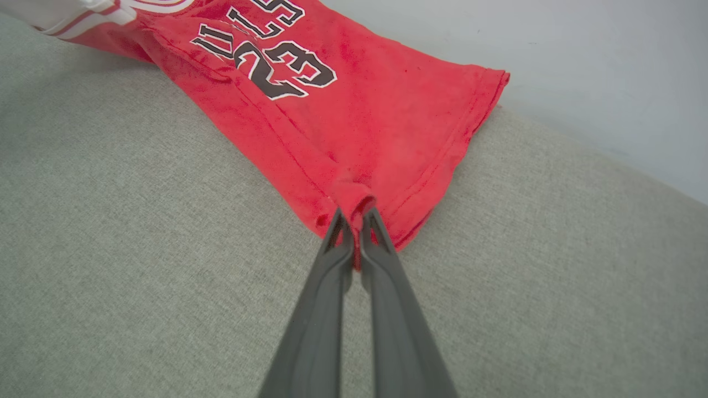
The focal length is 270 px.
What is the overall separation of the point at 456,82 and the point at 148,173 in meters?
0.274

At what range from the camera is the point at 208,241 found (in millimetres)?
176

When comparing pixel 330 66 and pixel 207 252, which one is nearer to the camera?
pixel 207 252

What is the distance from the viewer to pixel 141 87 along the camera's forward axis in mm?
241

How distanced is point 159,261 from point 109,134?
5.00 inches

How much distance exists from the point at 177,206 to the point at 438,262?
18.3 centimetres

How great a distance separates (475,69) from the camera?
26.1 centimetres

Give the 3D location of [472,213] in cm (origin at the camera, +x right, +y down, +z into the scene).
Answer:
(8.9, 1.4, 20.0)

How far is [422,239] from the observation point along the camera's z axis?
18.6cm

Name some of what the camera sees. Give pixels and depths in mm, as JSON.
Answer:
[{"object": "garment", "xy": [376, 121], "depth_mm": 228}]

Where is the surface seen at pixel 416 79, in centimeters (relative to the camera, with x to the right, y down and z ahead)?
(6.1, -10.9, 25.6)

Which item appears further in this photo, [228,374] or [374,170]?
[374,170]

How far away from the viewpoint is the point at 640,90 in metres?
0.315

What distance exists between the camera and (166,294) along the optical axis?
0.161 m

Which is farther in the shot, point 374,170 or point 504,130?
point 504,130

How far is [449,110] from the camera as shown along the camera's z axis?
0.781 feet

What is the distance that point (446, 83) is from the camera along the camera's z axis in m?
0.255

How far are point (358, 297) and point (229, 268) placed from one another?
3.27 inches
